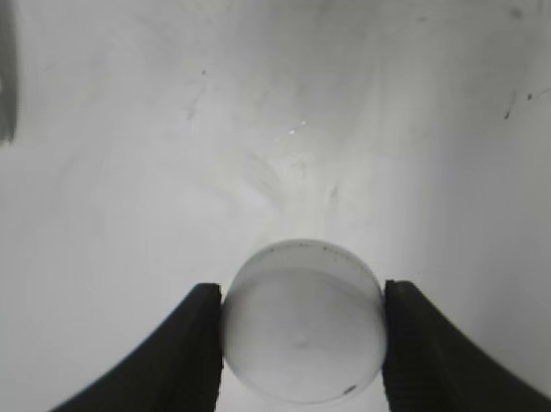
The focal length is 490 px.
For the round white cap, the width is four centimetres.
From the viewpoint of this photo, the round white cap is eleven centimetres away.
